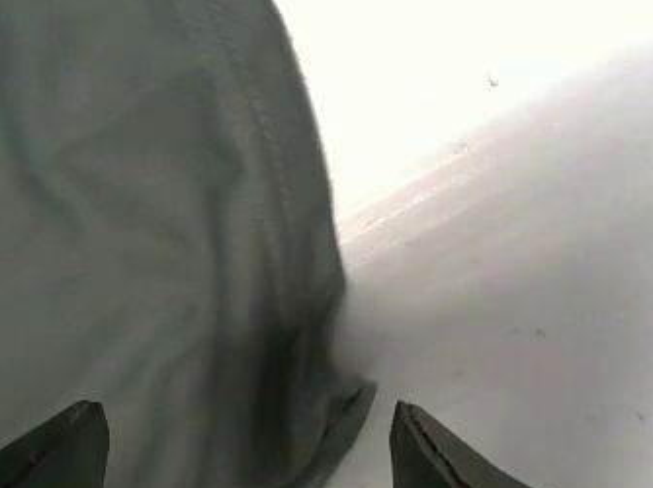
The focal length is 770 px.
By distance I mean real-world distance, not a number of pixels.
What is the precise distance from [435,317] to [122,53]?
3.80 inches

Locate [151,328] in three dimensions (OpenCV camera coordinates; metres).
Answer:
(-0.046, 0.022, 0.197)

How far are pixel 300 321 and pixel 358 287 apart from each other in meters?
0.017

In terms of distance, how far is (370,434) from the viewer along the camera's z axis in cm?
19.7

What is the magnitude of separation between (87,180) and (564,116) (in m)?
0.112

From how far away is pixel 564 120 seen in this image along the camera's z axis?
0.173m

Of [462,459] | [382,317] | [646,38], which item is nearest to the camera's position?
[462,459]

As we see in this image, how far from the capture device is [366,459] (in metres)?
0.198

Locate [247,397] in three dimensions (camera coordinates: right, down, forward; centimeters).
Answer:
(-2.1, 4.0, 19.7)

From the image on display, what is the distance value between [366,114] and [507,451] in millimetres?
91

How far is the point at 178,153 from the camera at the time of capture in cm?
18.5

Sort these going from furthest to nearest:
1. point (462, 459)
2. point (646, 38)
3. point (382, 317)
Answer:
point (382, 317), point (646, 38), point (462, 459)

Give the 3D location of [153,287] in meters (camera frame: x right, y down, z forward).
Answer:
(-0.044, 0.011, 0.194)

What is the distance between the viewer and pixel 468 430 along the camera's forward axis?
0.193 m

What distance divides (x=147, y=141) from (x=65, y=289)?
4.6 centimetres

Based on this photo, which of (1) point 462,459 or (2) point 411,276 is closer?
(1) point 462,459

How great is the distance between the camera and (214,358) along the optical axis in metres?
0.196

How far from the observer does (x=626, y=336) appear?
18.2cm

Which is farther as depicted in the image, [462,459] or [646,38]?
[646,38]

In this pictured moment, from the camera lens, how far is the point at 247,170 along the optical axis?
0.184m

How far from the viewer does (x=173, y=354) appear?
198 millimetres

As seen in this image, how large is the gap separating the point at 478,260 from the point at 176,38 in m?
0.086

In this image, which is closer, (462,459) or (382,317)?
(462,459)
